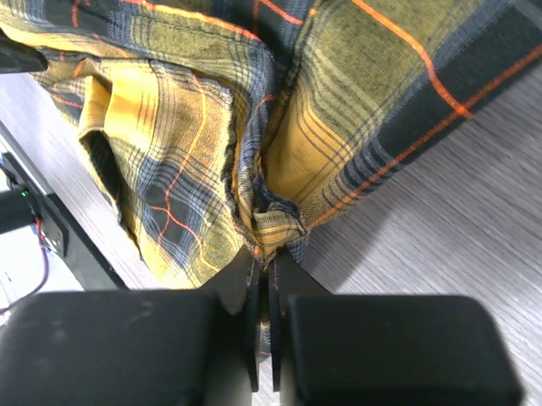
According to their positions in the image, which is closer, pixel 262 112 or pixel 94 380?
pixel 94 380

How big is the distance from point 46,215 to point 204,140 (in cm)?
44.8

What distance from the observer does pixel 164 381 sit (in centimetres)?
3.5

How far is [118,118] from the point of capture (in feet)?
0.628

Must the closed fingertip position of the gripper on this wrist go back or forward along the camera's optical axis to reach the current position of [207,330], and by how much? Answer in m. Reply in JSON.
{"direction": "back", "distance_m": 0.105}

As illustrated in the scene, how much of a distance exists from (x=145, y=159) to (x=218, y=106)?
6.5 centimetres

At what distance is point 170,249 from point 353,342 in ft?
0.731

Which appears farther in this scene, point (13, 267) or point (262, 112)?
point (13, 267)

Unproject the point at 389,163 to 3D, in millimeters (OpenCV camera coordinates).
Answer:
(46, -15, 130)

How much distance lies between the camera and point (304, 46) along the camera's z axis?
15.0 cm

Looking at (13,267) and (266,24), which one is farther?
(13,267)

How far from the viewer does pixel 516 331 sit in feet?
0.105

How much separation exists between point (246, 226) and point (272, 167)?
0.051 m

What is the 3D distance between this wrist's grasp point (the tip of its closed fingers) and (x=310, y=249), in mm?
63

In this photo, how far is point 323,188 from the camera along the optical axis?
15.5cm

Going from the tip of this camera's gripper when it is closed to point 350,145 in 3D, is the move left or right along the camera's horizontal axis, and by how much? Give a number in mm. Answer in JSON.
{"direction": "right", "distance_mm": 38}

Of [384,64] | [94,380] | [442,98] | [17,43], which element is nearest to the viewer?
[94,380]

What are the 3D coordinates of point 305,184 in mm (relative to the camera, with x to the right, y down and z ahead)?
(16, -9, 161)

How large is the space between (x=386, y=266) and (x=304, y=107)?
9.3 cm

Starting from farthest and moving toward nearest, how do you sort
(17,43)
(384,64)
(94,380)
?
(17,43)
(384,64)
(94,380)

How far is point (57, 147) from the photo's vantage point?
1.341 feet

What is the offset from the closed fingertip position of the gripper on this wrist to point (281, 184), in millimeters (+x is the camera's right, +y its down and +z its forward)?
(7, -27, 18)

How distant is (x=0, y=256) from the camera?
923 mm

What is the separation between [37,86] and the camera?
384 millimetres

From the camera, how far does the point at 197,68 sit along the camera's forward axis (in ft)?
0.516

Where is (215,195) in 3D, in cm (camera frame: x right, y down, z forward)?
(-3.2, -0.4, 18.9)

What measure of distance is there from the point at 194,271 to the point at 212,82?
0.129 metres
